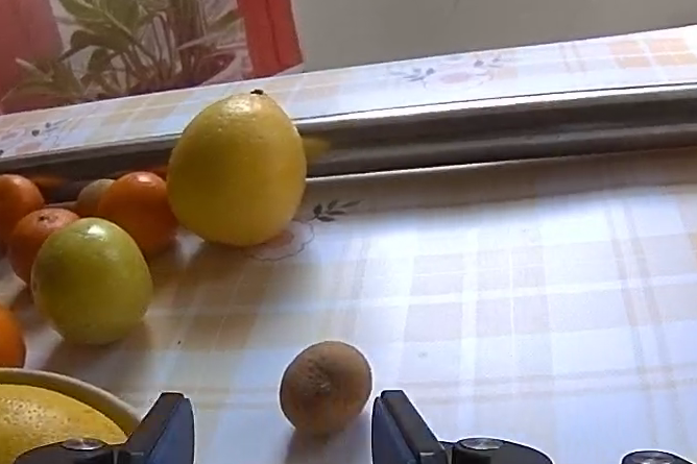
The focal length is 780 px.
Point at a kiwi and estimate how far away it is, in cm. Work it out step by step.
Position in the image: (325, 387)
Opposite edges: (291, 423), (361, 353)
Size in pixels = sqrt((361 - 291)^2 + (423 - 353)^2) = 99 px
Real size ≈ 3.0 cm
Depth = focal length * real size / size in pixels = 780 * 3.0 / 99 = 23.6 cm
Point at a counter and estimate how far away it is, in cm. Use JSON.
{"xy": [682, 333], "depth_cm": 22.4}
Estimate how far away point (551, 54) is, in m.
0.429
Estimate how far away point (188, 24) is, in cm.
114.1
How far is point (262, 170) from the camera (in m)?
0.300
